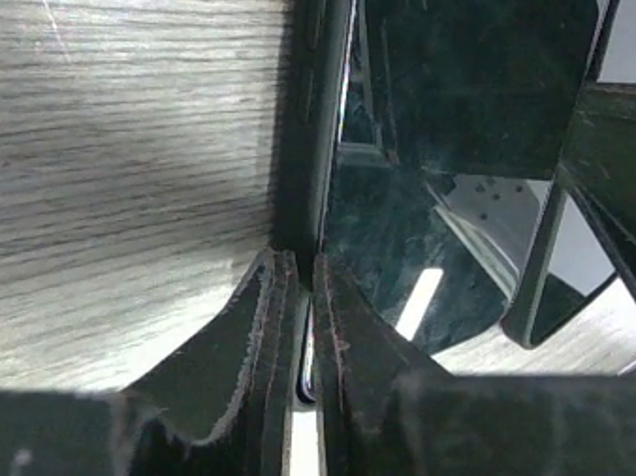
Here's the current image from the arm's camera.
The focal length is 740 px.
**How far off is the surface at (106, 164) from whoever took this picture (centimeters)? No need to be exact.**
12 centimeters

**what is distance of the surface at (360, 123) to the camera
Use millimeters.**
141 millimeters

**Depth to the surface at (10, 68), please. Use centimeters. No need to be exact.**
10 centimeters

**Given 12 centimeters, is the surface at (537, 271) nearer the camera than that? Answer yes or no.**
no

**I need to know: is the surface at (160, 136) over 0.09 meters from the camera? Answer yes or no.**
yes

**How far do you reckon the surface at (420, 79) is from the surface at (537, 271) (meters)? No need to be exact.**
0.12 meters

